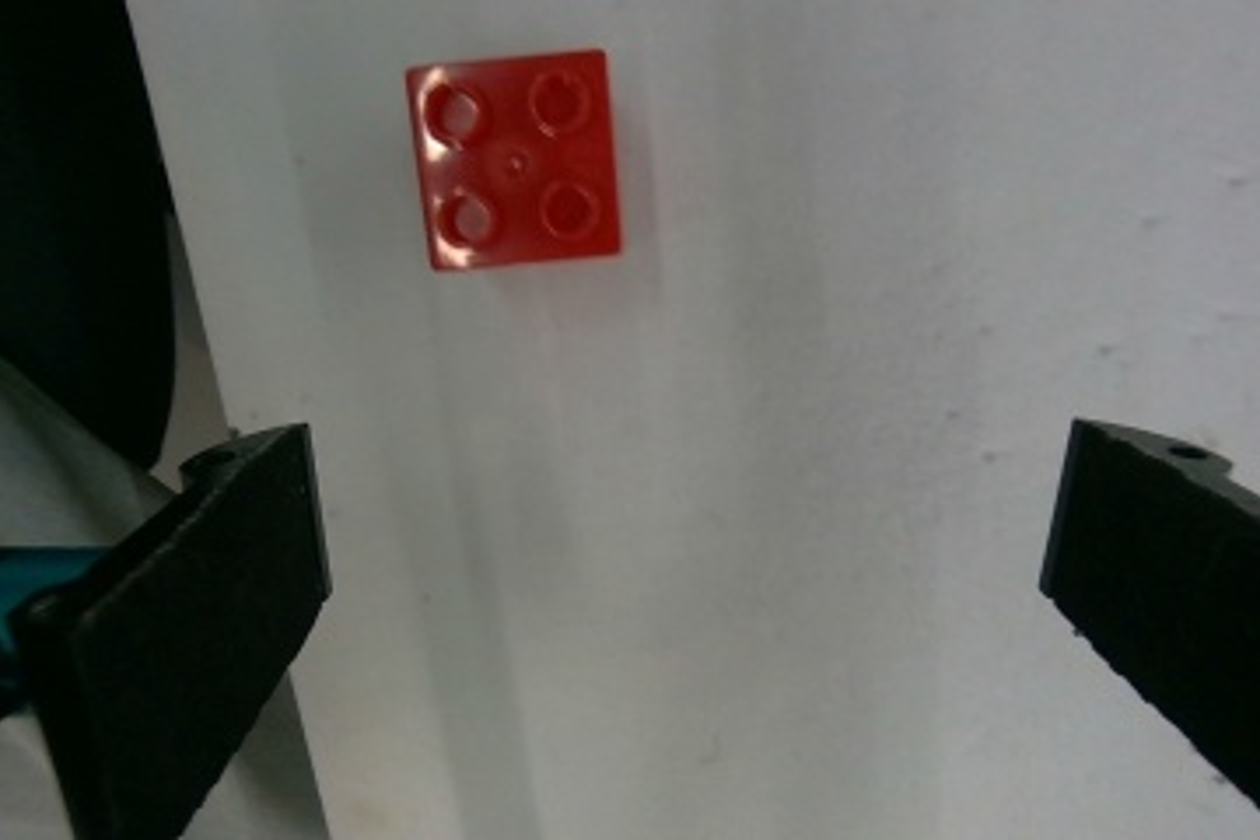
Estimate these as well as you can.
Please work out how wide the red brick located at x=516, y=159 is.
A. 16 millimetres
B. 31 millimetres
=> B
